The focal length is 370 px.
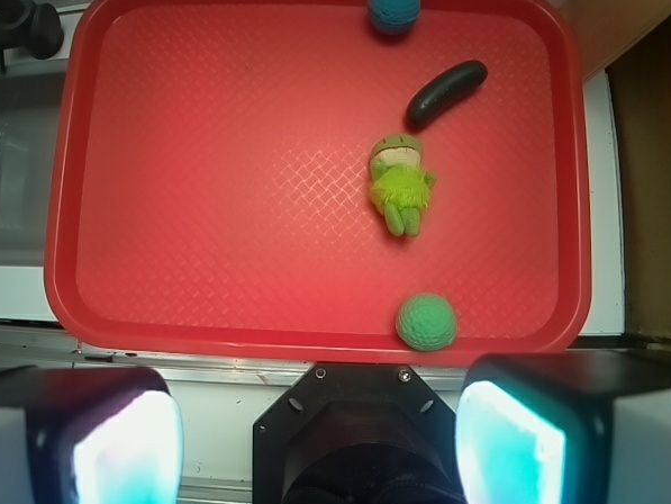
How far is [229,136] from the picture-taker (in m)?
0.290

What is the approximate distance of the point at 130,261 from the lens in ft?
0.915

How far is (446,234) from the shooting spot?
11.44 inches

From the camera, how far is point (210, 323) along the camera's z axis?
0.914 ft

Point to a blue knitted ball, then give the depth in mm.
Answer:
(395, 5), 279 mm

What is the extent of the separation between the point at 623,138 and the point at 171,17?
39.5 cm

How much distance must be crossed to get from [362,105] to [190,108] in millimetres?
139

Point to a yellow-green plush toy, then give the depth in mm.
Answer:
[399,190], 257 mm

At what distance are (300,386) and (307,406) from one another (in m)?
0.015

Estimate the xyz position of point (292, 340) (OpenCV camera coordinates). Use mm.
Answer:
(-31, 65, 270)

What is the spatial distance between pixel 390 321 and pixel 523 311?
102 millimetres

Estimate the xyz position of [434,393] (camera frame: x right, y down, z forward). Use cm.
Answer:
(7.0, 10.0, 26.4)

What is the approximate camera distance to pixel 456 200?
29.3cm

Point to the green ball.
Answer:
[425, 320]

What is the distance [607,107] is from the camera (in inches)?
12.36

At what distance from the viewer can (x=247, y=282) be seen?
0.926ft

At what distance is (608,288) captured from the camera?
301 millimetres
